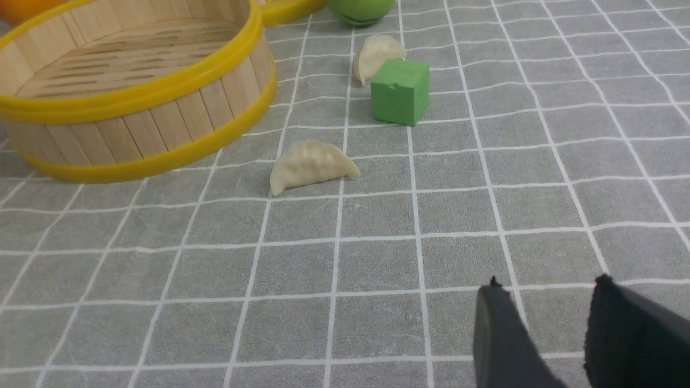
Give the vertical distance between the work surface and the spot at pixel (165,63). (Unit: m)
0.025
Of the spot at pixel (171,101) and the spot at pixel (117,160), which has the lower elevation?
spot at pixel (117,160)
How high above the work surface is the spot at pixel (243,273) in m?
0.000
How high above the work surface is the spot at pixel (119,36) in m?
0.026
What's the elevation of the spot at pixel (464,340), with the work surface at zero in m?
0.000
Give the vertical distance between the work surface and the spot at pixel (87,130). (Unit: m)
0.045
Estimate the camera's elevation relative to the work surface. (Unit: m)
0.217
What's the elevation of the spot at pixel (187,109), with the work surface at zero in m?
0.041
